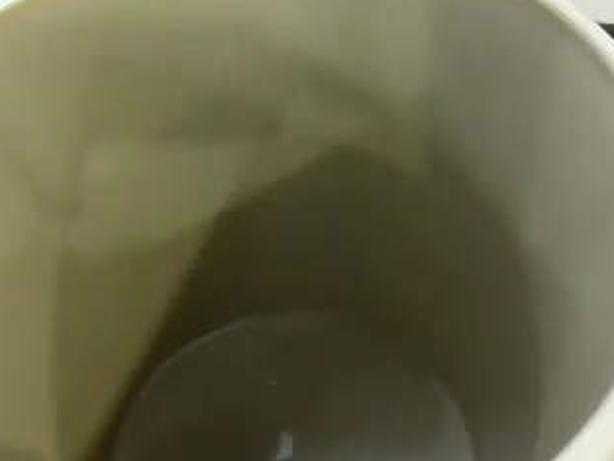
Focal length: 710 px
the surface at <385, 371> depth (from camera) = 16 cm
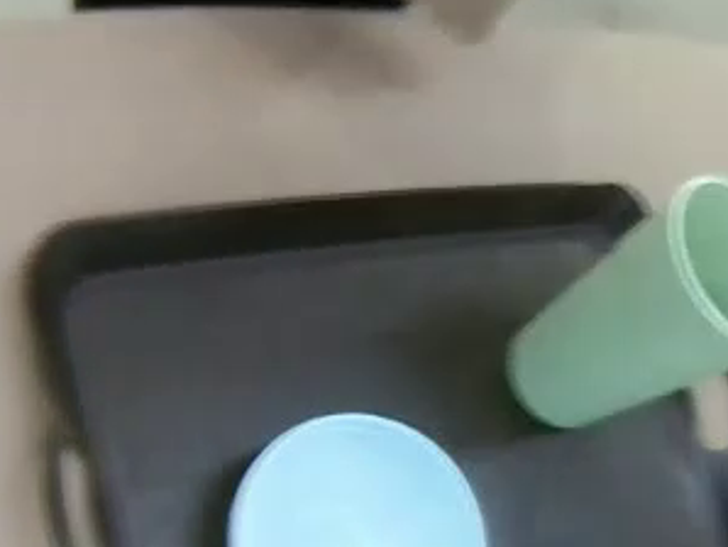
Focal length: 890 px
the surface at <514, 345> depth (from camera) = 54 cm
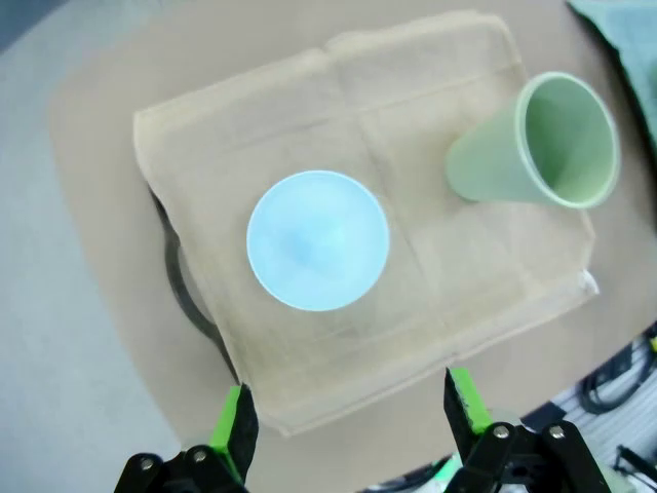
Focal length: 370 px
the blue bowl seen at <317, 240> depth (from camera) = 32 cm
